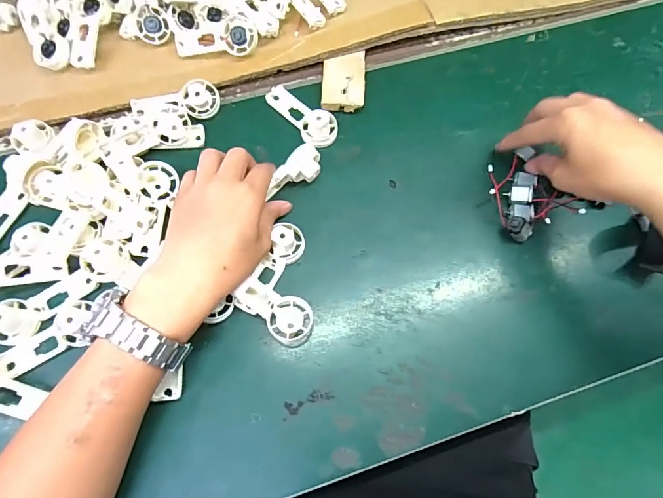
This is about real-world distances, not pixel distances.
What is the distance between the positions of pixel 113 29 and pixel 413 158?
392 mm

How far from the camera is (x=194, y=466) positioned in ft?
1.092

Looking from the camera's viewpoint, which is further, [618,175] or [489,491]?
[489,491]

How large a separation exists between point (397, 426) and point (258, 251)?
19.4cm

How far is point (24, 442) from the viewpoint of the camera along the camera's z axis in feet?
0.864

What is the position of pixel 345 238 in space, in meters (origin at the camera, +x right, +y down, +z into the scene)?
(0.014, -0.011, 0.407)

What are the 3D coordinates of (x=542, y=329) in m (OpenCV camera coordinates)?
(0.203, 0.078, 0.385)

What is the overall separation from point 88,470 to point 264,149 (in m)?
0.324

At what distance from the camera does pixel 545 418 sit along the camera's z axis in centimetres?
100.3

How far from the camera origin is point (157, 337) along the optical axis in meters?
0.284

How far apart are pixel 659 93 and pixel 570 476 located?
2.949 feet

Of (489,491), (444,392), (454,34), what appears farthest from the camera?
(454,34)

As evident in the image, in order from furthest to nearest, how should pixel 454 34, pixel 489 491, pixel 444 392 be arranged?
pixel 454 34
pixel 489 491
pixel 444 392

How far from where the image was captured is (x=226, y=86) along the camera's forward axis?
1.500 feet

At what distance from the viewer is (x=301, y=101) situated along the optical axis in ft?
1.506

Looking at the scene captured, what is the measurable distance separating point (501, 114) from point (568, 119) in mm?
132

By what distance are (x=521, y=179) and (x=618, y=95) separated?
19.0 cm

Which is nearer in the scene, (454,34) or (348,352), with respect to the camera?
(348,352)

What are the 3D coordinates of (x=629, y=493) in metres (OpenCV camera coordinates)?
(0.692, 0.569, 0.930)

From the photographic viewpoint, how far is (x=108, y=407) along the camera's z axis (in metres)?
0.270

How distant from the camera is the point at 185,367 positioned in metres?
0.354

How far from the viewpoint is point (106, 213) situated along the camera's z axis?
1.246 feet
